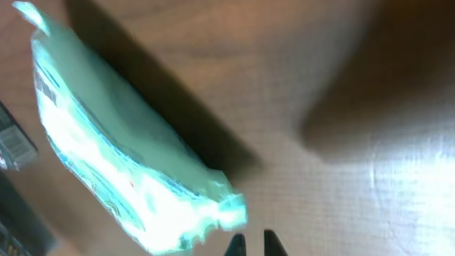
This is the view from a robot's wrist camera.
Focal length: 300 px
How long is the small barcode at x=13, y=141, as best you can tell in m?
0.034m
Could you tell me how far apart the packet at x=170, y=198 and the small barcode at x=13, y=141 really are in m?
0.249m
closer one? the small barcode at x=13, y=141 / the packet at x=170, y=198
The packet
